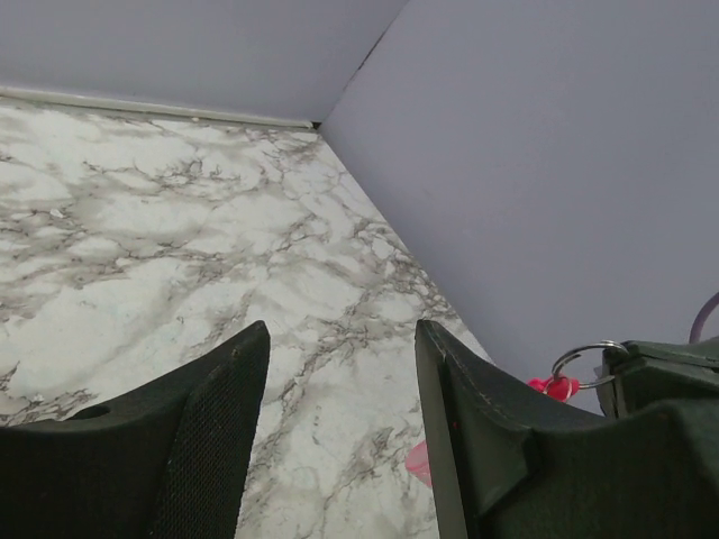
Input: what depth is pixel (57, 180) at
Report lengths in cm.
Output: 43.4
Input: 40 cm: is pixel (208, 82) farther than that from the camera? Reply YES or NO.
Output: YES.
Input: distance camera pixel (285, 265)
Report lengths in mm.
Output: 566
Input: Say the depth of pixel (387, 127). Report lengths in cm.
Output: 82.7
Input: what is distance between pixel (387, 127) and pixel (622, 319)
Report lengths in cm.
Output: 51.6
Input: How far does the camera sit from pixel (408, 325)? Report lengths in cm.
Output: 65.4
